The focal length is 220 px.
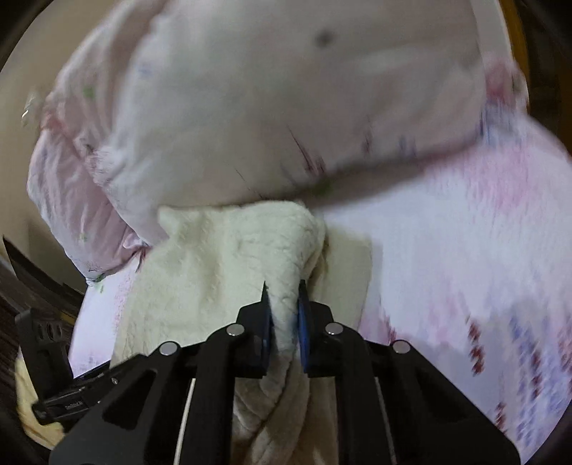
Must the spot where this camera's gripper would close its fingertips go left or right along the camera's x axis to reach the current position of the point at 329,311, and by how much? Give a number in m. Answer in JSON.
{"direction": "right", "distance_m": 0.019}

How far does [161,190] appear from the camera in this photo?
8.08 inches

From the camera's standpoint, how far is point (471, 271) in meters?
0.116

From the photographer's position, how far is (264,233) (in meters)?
0.153

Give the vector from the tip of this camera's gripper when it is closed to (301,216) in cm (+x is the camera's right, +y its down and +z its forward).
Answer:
(1.0, -4.8, 1.6)

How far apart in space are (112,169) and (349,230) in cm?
28.8

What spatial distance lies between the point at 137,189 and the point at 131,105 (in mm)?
101

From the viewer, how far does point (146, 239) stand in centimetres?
29.7

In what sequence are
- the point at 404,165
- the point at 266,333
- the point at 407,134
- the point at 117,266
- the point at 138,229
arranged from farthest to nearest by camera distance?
1. the point at 117,266
2. the point at 138,229
3. the point at 404,165
4. the point at 407,134
5. the point at 266,333

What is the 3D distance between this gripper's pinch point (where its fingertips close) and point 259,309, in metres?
0.037

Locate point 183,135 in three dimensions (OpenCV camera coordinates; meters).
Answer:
(-0.084, -0.082, 0.155)

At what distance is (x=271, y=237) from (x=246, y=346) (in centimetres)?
8.2

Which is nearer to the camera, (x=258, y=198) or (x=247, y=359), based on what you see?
(x=247, y=359)

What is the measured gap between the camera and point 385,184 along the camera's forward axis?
20.3cm

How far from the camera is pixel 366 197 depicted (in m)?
0.206

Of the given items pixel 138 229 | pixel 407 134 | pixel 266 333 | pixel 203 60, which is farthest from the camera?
pixel 138 229

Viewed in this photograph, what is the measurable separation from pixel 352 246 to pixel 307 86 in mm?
126

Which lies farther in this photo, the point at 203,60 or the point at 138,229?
the point at 138,229

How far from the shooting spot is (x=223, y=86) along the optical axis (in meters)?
0.124

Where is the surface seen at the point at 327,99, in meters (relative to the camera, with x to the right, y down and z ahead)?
(0.030, -0.094, 0.130)

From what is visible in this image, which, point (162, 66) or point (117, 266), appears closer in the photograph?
point (162, 66)

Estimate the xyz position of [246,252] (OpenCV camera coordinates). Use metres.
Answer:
(-0.028, 0.013, 0.160)

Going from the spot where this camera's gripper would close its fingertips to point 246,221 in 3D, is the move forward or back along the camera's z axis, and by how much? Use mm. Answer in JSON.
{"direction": "forward", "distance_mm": 49}

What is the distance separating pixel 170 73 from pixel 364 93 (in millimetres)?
148

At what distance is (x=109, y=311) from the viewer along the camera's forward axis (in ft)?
0.996

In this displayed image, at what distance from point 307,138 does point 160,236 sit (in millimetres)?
246

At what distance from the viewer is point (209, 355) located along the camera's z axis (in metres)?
0.062
